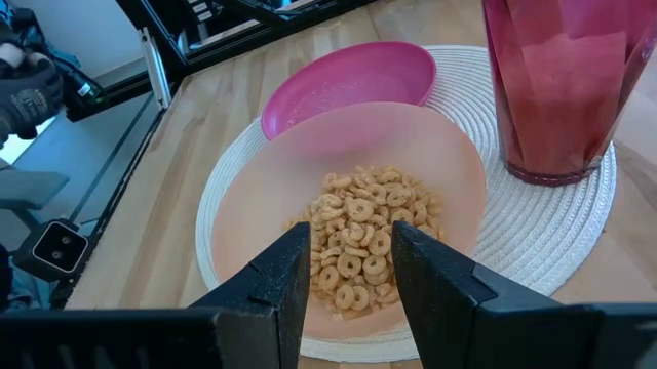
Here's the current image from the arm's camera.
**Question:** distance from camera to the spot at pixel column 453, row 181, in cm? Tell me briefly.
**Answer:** The spot at pixel column 453, row 181 sits about 21.3 centimetres away.

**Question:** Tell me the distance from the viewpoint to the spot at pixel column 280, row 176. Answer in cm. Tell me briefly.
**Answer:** Estimated at 26.7 centimetres.

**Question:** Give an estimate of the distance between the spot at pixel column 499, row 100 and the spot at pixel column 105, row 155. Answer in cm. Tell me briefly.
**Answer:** Looks like 316.1 centimetres.

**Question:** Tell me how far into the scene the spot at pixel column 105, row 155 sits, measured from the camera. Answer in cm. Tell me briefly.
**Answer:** 272.1 centimetres, roughly.

